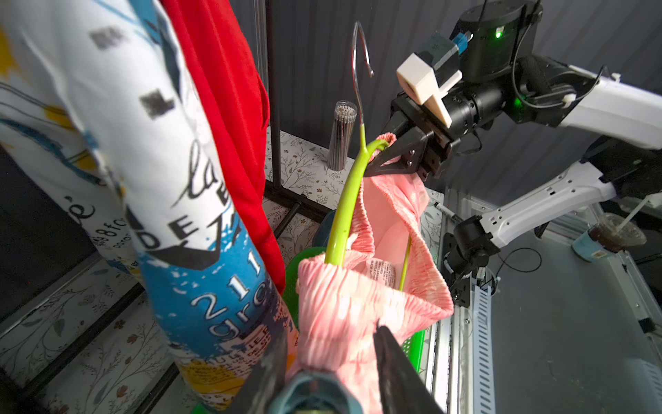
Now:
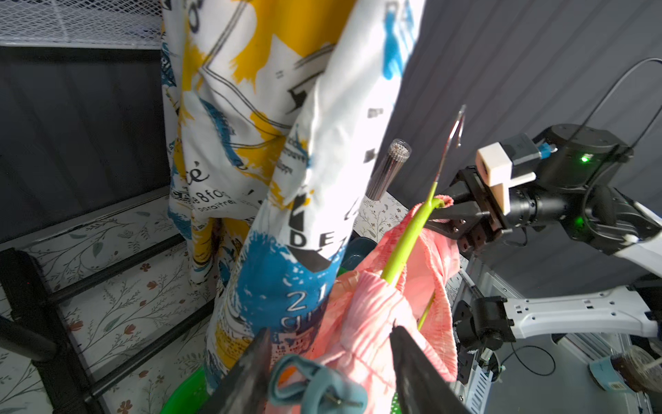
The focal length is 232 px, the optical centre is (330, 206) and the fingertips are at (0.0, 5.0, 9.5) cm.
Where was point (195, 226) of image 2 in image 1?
[128, 265]
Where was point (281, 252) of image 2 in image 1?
[148, 261]
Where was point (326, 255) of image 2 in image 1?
[201, 245]
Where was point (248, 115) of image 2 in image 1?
[44, 115]
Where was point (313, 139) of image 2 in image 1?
[71, 108]
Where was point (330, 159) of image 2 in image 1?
[108, 126]
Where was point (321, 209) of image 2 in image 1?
[143, 195]
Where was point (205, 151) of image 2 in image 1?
[61, 181]
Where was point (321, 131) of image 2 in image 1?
[71, 93]
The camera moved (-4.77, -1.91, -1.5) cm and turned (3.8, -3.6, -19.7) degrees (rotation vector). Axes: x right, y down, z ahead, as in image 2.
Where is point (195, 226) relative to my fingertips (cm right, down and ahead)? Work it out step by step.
In image 1: (128, 265)
Lens distortion: small
Without the rotation = (128, 265) rotated by (-3.8, 3.6, 19.7) degrees = (140, 211)
Shift in x = 140 − 195 = -55 px
Pixels from centre = 140 − 330 = -190 px
Depth = (focal length × move right − pixels from centre × move ahead) ÷ shift = (232 × (-4.77) − (-190) × (-1.5)) ÷ (-55) = (-1106.64 − 285) ÷ (-55) = -1391.64 ÷ (-55) = 25.3 cm
Right of the camera ≈ -14.8 cm
Down from the camera ≈ 2.0 cm
From the fingertips = (right, down, depth) − fingertips = (-14.8, 2.0, 25.3) − (0.0, 5.0, 9.5) = (-14.8, -3.0, 15.8) cm
Would the fingertips close on that exact spot? no
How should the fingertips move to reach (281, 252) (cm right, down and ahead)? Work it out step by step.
In image 1: (148, 261)
Lens distortion: small
Without the rotation = (148, 261) rotated by (-3.8, 3.6, 19.7) degrees = (159, 214)
Shift in x = 159 − 281 = -122 px
Pixels from centre = 159 − 330 = -171 px
Depth = (focal length × move right − pixels from centre × move ahead) ÷ shift = (232 × (-4.77) − (-171) × (-1.5)) ÷ (-122) = (-1106.64 − 256.5) ÷ (-122) = -1363.14 ÷ (-122) = 11.2 cm
Right of the camera = (x − centre x) × depth ÷ focal length = (281 − 330) × 11.2 ÷ 232 = -2.4 cm
Down from the camera = (y − centre y) × depth ÷ focal length = (252 − 206) × 11.2 ÷ 232 = 2.2 cm
From the fingertips = (right, down, depth) − fingertips = (-2.4, 2.2, 11.2) − (0.0, 5.0, 9.5) = (-2.4, -2.8, 1.7) cm
Would the fingertips close on that exact spot? no
